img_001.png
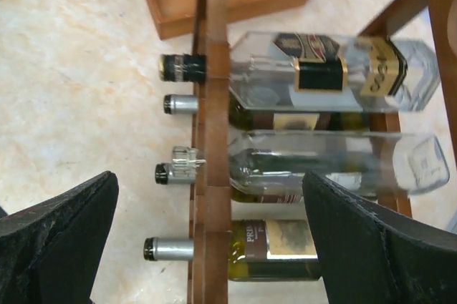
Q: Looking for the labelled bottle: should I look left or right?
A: Right
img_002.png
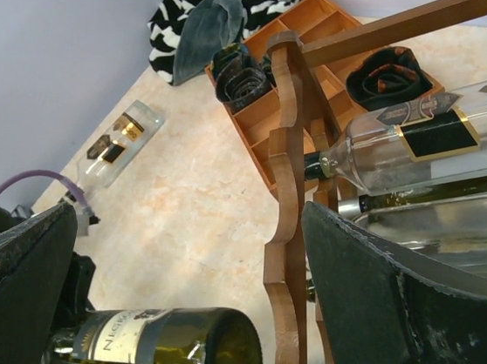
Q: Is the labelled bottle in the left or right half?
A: Right
